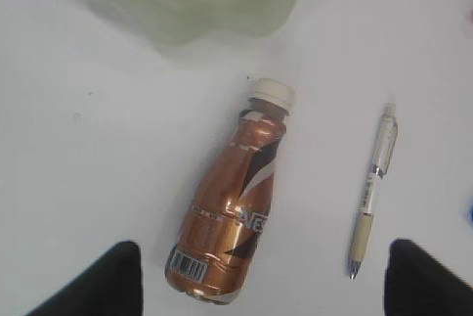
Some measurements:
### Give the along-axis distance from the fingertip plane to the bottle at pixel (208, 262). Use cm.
17.8 centimetres.

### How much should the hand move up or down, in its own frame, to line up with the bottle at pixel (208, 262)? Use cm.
11.8 centimetres down.

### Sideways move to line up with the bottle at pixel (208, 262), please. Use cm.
3.6 centimetres left.

